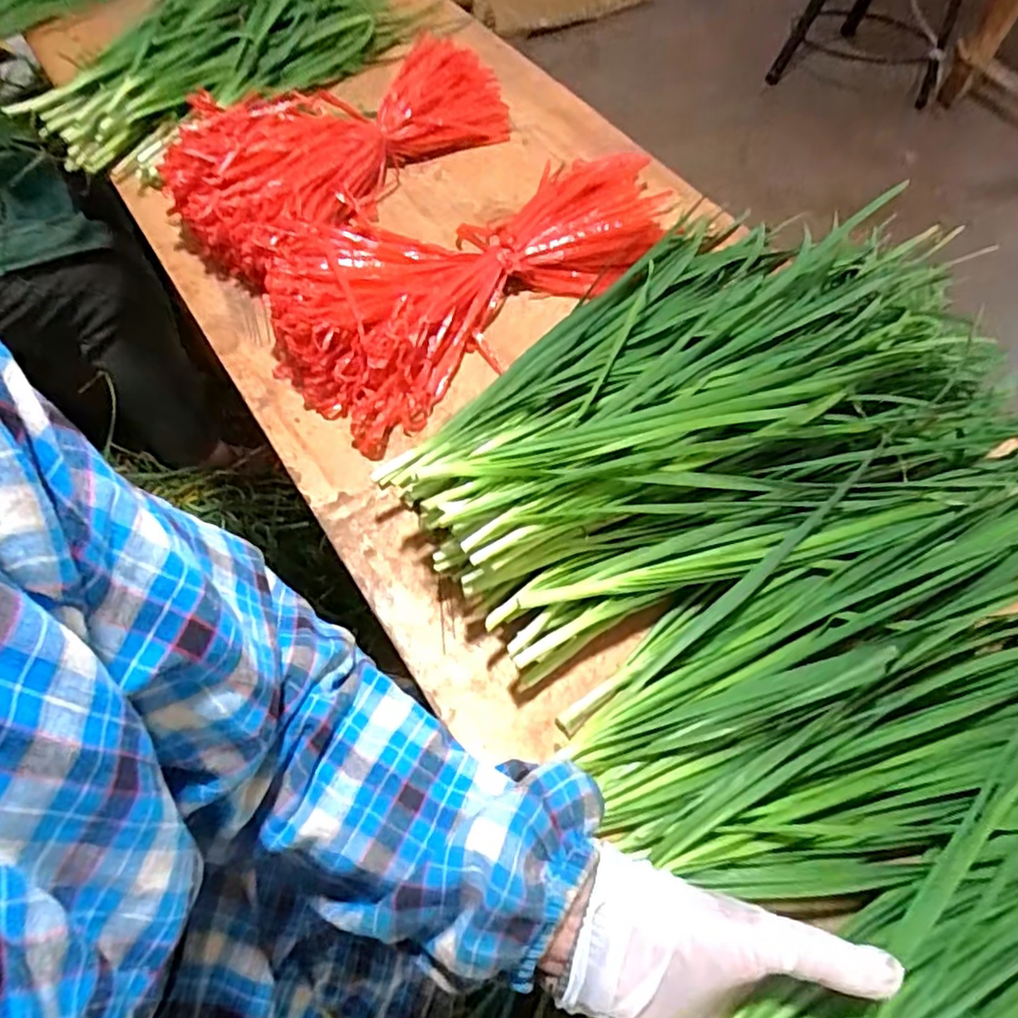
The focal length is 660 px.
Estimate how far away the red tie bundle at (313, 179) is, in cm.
62.2
